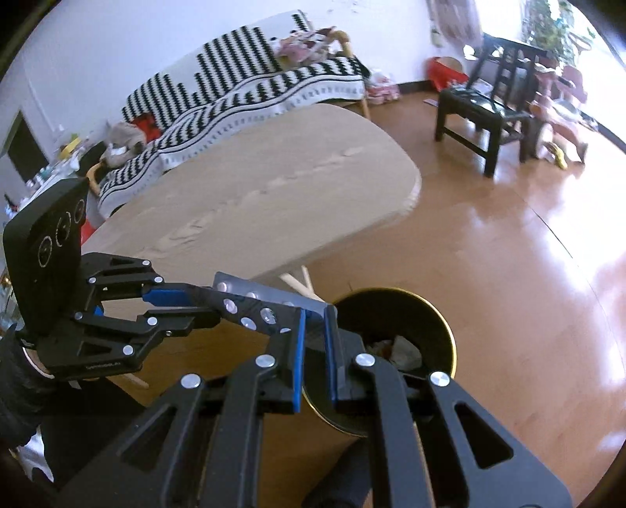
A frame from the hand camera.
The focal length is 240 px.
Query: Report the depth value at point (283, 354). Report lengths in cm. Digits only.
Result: 8.7
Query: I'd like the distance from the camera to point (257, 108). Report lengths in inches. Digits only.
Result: 35.7
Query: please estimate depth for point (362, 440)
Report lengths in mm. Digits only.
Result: 428
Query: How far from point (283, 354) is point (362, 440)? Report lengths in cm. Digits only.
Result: 53.1
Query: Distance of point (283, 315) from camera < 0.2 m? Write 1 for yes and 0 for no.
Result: 1
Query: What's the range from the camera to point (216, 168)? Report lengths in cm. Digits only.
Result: 46.6
